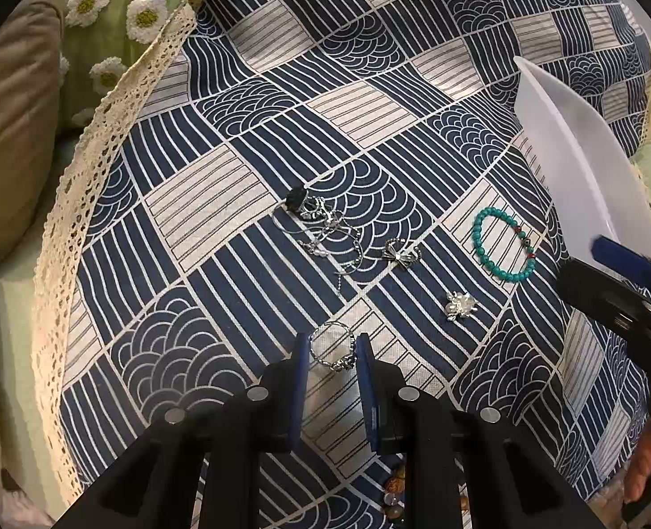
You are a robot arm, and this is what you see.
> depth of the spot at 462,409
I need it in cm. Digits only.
13.2
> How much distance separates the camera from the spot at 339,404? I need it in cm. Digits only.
12.9
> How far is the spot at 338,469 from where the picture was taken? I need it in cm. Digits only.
11.5
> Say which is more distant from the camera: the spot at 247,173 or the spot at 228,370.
spot at 247,173
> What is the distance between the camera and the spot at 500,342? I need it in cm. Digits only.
14.7
